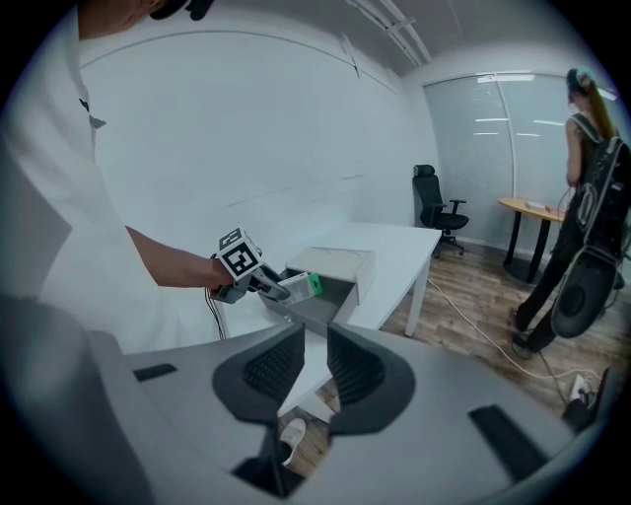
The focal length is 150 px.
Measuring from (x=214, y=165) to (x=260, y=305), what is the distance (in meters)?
0.567

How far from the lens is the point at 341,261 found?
0.414m

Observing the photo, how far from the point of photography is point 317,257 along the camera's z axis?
470mm

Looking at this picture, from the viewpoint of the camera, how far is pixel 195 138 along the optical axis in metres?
0.406

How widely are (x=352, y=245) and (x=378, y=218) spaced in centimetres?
68.0

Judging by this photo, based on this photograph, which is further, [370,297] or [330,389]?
[330,389]

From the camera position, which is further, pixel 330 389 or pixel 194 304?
pixel 330 389

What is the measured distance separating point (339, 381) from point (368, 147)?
4.279ft

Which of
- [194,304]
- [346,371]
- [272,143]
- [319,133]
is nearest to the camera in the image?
[346,371]

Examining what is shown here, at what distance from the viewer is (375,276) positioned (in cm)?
41.7

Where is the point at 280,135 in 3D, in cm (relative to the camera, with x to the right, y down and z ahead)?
(-17.3, -56.1, 60.5)

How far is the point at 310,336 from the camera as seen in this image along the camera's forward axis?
0.292 m

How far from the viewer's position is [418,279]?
657mm

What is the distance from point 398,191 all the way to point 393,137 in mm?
540

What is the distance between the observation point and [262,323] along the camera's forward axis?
1.168ft

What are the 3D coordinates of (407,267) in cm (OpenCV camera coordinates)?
(28.3, 5.1, 41.8)

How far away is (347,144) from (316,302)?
98.2 centimetres

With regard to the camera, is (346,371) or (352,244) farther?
(352,244)

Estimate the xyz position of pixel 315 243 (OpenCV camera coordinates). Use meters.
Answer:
(-0.007, -0.044, 0.793)

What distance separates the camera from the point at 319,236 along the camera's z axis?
86.4 cm

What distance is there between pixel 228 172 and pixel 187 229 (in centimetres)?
28.2

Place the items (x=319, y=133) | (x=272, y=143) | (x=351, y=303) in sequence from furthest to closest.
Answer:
1. (x=319, y=133)
2. (x=272, y=143)
3. (x=351, y=303)

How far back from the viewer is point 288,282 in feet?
1.205
